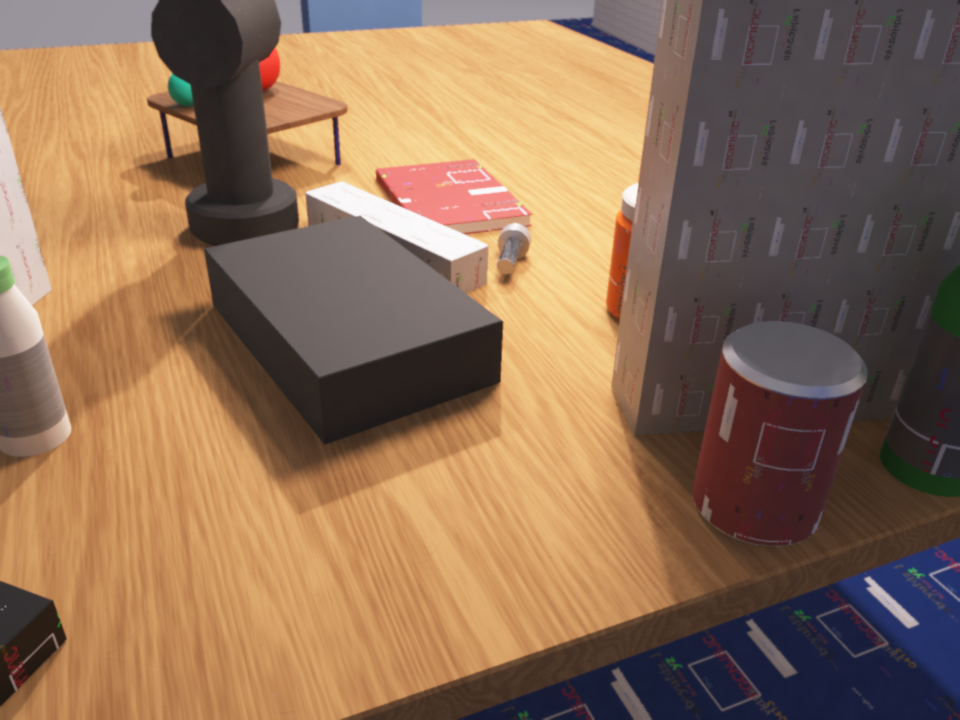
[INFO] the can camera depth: 429mm
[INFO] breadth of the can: 71mm
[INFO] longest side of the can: 127mm
